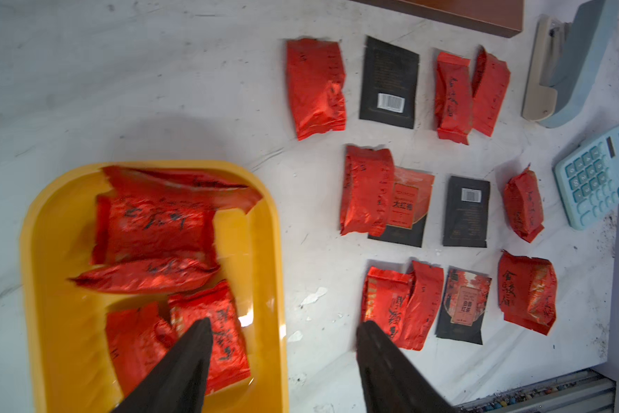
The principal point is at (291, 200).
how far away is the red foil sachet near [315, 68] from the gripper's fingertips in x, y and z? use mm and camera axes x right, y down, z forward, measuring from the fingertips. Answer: (27, -170, 134)
